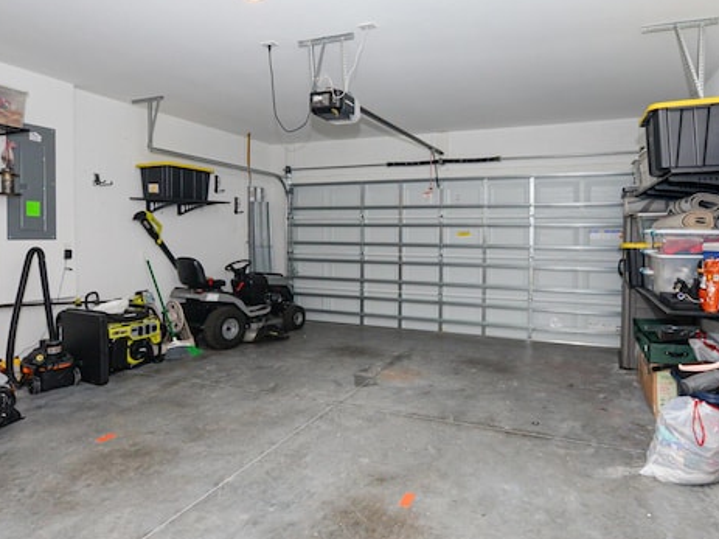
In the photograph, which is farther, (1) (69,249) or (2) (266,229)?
(2) (266,229)

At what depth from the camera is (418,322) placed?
645 cm

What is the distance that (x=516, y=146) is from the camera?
5.73m

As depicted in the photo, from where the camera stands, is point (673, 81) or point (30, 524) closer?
point (30, 524)

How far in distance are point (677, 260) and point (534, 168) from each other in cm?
310

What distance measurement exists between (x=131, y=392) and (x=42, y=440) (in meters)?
0.88

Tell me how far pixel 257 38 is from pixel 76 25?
1168mm

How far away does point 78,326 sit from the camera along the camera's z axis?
427cm

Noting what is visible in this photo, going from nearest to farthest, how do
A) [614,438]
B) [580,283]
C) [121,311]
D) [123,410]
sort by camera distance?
1. [614,438]
2. [123,410]
3. [121,311]
4. [580,283]

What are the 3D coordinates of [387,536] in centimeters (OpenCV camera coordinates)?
(13, 116, 197)

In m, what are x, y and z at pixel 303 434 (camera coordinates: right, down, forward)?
(-0.35, 1.08, 3.01)

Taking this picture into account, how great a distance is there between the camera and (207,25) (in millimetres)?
3096

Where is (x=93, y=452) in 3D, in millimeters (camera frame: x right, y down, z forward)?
(-1558, 1087, 2870)

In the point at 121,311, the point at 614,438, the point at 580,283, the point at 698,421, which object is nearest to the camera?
the point at 698,421

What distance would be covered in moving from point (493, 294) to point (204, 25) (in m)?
4.51

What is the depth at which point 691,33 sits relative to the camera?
2.83 meters

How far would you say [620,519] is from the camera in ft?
6.44

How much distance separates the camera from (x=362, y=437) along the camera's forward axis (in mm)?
2926

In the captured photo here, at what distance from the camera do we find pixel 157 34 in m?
3.29

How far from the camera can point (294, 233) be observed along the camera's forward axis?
7354 mm

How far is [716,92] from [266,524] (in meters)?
4.45

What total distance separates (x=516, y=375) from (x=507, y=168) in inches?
115

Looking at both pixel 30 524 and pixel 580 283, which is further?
pixel 580 283
